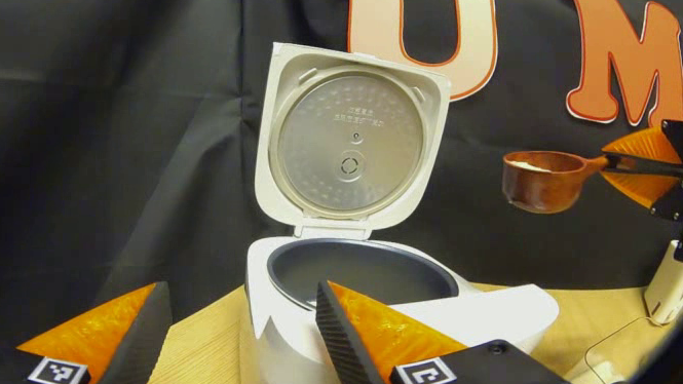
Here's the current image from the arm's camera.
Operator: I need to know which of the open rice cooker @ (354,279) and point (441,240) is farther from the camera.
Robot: Point (441,240)
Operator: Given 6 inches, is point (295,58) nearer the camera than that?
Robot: No
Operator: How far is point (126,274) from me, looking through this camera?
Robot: 577 millimetres
